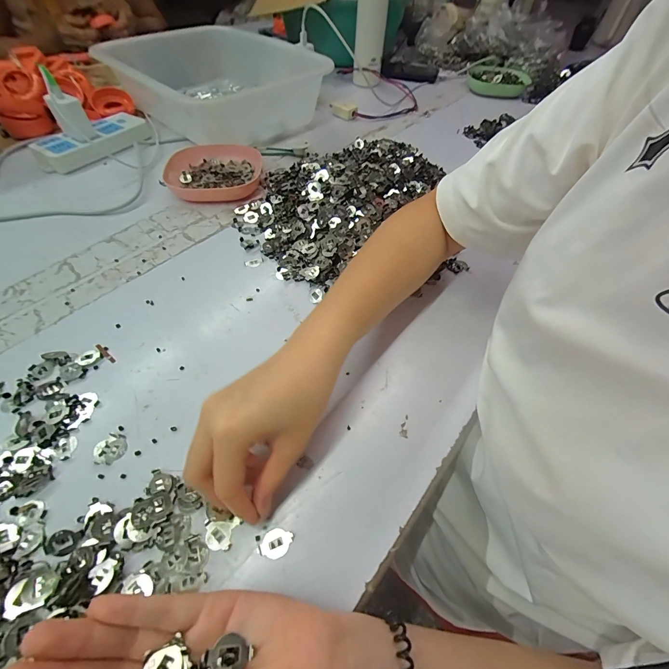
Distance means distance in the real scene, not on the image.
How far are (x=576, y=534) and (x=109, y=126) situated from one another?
2.552 feet

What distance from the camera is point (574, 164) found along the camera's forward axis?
0.664 feet

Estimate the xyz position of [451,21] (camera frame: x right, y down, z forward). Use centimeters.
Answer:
(35.6, -95.3, 98.7)

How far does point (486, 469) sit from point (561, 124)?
24.4 cm

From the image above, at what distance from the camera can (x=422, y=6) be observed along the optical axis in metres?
1.03

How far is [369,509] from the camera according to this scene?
0.23m

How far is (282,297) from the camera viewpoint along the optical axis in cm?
35.6

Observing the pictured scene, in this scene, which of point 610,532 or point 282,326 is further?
point 282,326

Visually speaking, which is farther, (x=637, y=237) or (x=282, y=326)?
(x=282, y=326)

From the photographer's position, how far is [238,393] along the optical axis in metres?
0.20

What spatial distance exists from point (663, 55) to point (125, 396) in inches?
16.19

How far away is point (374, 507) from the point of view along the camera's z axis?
235 millimetres

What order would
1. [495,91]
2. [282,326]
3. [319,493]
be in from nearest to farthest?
1. [319,493]
2. [282,326]
3. [495,91]

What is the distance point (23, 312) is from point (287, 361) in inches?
12.52

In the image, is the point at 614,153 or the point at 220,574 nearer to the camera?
the point at 614,153

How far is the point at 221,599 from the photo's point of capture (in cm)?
17.2

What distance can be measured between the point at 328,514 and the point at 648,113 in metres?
0.30

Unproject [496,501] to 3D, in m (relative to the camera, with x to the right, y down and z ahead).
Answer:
(0.122, 0.126, 0.244)

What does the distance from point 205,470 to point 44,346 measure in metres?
0.23

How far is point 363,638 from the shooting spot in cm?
17.1

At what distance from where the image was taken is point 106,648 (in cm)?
14.7

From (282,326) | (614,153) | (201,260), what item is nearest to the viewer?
(614,153)

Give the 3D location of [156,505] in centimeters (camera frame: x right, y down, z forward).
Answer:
(-12.4, 12.0, 22.6)
